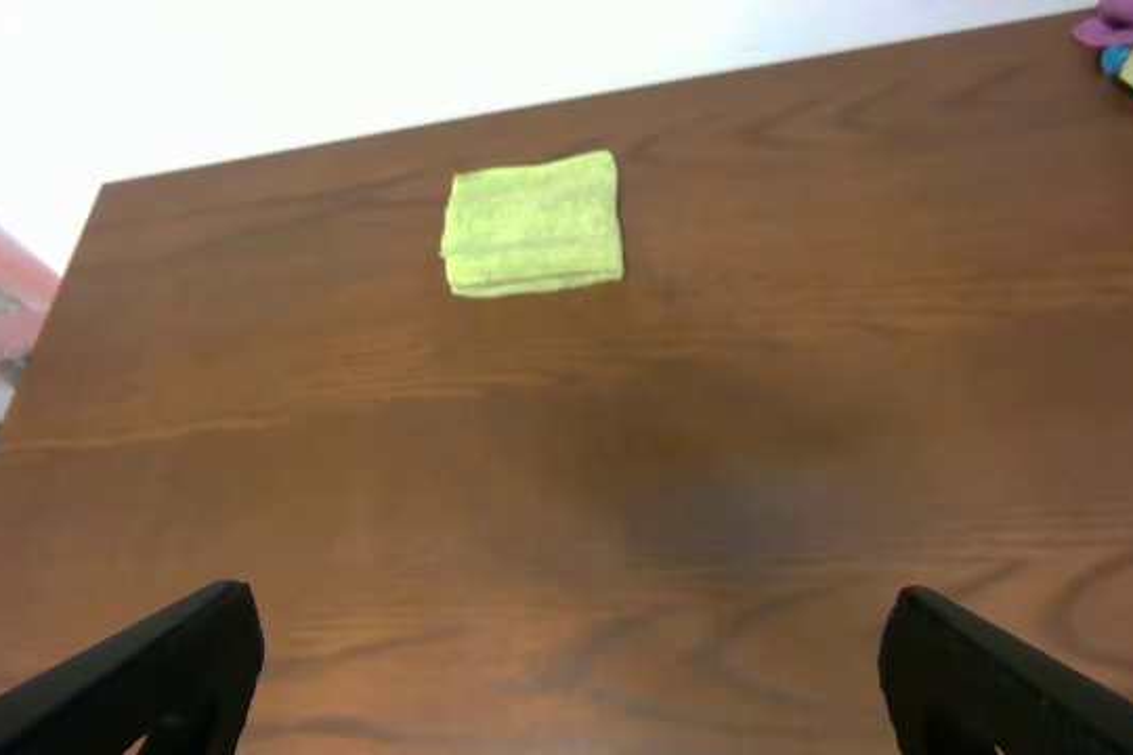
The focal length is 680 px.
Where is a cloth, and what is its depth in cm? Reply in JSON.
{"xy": [531, 223], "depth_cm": 60.5}
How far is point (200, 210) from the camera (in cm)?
73.6
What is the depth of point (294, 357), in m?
0.605
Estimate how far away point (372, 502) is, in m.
0.519
